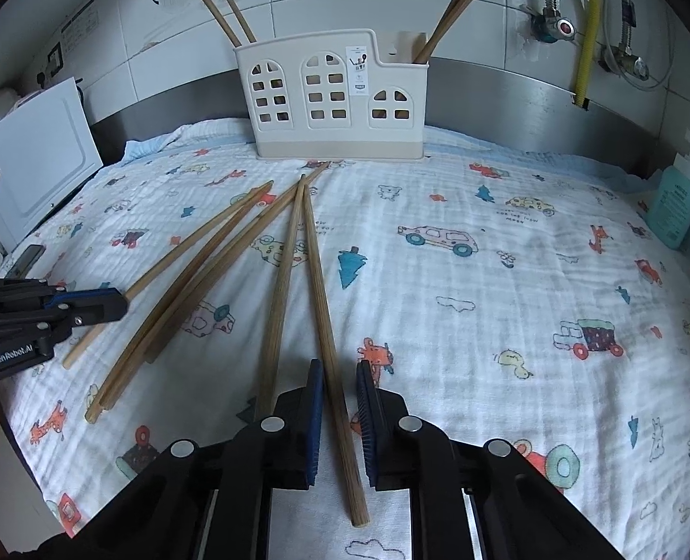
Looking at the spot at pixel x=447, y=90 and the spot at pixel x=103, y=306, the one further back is the spot at pixel x=447, y=90.
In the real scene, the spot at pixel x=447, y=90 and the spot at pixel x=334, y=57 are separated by 18.9 cm, point to point.
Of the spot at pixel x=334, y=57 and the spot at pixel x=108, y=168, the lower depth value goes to the spot at pixel x=334, y=57.
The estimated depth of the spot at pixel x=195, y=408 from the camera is 11.6 cm.
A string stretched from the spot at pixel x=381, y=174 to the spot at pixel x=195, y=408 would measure 24.4 cm.
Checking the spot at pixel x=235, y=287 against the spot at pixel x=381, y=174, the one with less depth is the spot at pixel x=235, y=287.
